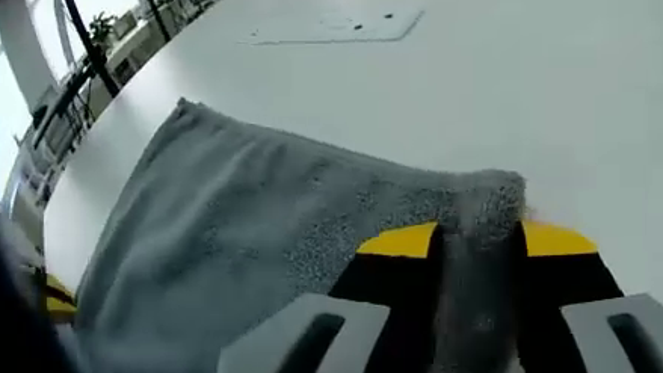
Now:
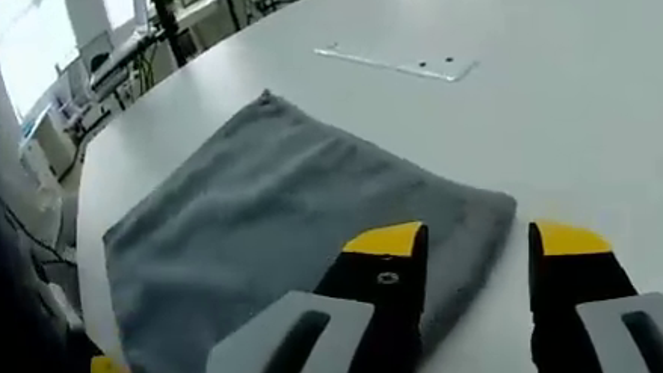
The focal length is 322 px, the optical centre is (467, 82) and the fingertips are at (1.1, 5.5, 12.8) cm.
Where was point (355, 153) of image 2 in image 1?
[284, 155]
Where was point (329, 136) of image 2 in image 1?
[253, 139]
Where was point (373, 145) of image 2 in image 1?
[306, 139]
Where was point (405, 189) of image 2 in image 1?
[353, 194]
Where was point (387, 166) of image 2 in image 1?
[326, 166]
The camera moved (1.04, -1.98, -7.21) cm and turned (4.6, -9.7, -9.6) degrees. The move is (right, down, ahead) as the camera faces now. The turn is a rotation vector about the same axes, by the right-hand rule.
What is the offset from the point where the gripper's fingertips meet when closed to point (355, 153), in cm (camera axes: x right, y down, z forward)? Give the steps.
Same point in image 1: (284, 155)
Lens distortion: too large to triangulate
Depth by eye: about 27.6 cm
Right of the camera: about -10.2 cm
Down from the camera: about 6.5 cm
From the fingertips = (right, down, depth) - fingertips = (-10.2, 6.5, 27.6) - (1.1, 5.5, 12.8) = (-11.3, 1.0, 14.8) cm
Between the fingers? no
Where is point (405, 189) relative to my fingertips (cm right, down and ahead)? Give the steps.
Same point in image 1: (353, 194)
Lens distortion: too large to triangulate
Depth by eye: about 23.7 cm
Right of the camera: about -4.9 cm
Down from the camera: about 8.4 cm
From the fingertips = (right, down, depth) - fingertips = (-4.9, 8.4, 23.7) - (1.1, 5.5, 12.8) = (-6.0, 2.9, 10.9) cm
Between the fingers? no
